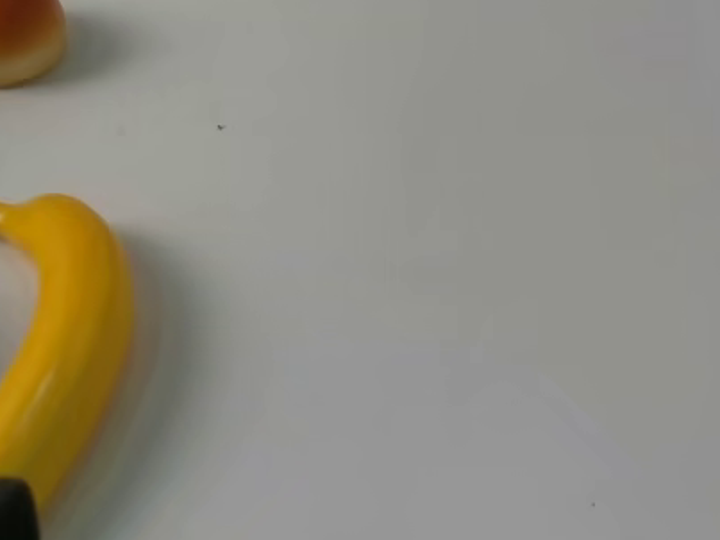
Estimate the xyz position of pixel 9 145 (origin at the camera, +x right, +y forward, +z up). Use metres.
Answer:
(-0.171, 0.546, 0.061)

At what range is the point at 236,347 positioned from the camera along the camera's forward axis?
46.5 cm

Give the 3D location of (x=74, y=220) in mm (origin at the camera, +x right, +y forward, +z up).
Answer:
(-119, 463, 21)

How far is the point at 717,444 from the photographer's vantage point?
42.1 centimetres

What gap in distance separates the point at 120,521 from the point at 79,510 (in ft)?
0.055

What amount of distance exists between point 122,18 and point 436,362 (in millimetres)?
280

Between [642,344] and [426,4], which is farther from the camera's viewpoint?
[426,4]

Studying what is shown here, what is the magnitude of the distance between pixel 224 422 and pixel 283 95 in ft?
0.628

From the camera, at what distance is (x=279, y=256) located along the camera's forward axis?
495mm

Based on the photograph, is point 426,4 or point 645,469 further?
point 426,4

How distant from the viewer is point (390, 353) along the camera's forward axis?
45.8 cm

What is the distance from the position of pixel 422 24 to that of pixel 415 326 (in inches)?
7.91

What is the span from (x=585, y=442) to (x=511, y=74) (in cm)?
22.0

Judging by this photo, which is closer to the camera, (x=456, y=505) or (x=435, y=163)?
(x=456, y=505)

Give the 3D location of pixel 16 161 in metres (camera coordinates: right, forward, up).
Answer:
(-0.165, 0.539, 0.053)

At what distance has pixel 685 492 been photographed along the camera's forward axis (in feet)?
1.339

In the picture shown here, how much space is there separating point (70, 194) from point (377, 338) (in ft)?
0.556

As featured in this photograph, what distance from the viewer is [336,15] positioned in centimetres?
59.5

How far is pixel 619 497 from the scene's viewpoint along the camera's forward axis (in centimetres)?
40.8

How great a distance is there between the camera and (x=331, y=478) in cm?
42.2

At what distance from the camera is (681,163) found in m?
0.522
